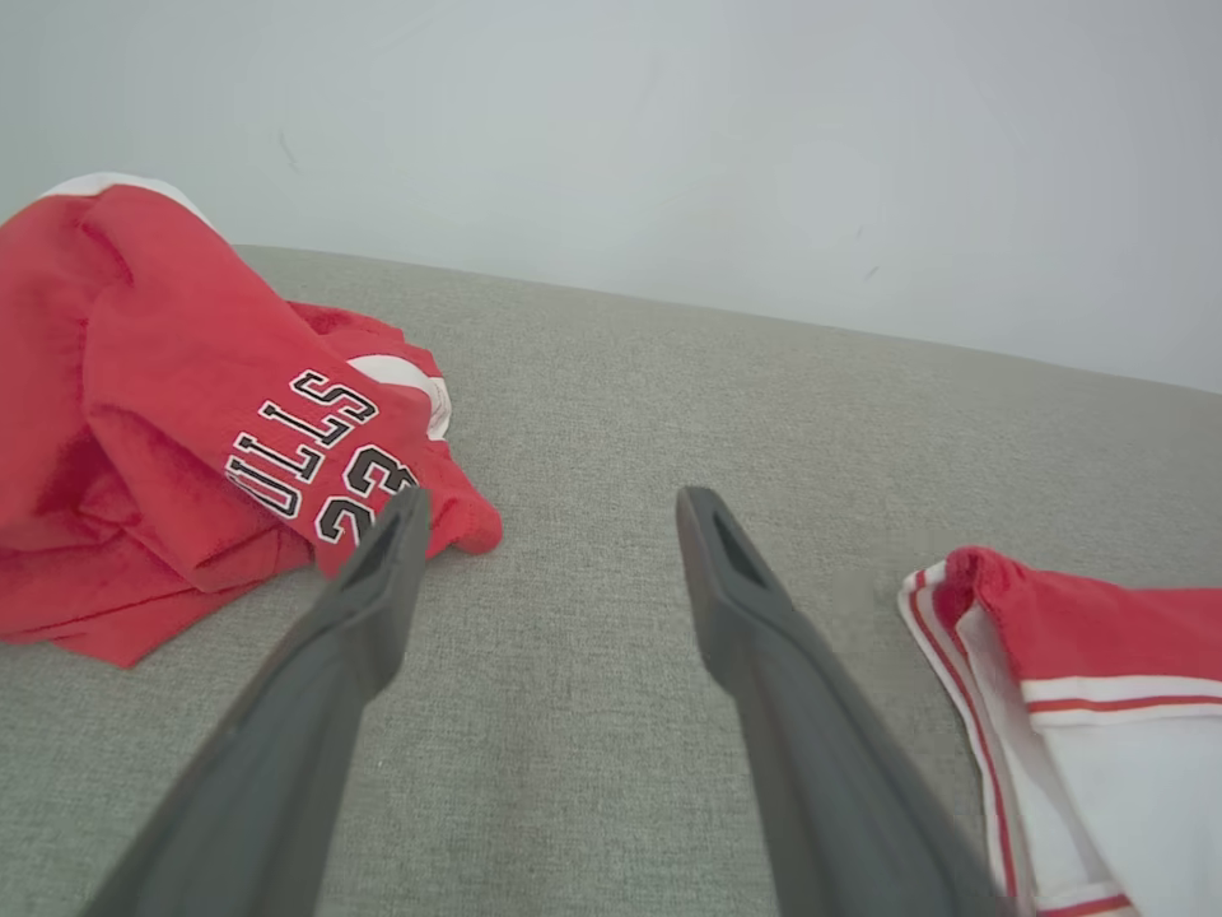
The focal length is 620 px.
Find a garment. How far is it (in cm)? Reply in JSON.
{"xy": [154, 428], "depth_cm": 18.2}
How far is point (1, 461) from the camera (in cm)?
17.1
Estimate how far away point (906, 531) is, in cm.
27.8
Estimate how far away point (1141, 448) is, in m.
0.374
